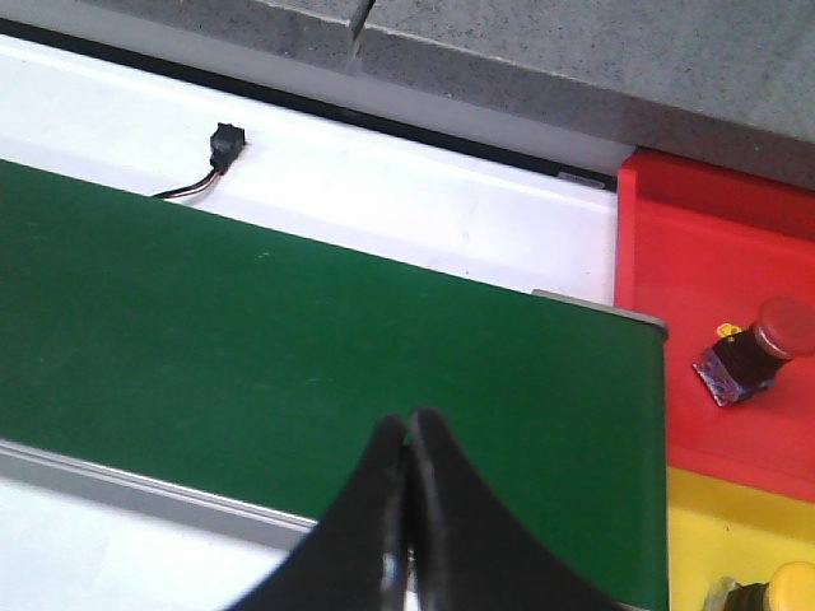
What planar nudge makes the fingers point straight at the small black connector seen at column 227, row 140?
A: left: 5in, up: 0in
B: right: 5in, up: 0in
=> A
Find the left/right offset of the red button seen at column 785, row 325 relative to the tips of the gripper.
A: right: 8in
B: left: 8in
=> A
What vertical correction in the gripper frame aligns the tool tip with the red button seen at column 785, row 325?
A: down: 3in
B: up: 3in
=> A
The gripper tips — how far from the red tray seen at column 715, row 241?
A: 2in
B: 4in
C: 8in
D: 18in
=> D
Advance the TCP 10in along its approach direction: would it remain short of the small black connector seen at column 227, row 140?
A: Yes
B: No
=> A
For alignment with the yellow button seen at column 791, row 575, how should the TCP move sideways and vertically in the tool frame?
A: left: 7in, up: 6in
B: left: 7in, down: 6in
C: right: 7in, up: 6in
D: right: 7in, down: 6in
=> D
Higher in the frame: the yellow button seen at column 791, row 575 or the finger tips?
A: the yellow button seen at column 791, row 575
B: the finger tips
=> B
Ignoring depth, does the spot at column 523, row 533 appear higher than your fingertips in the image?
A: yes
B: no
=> B
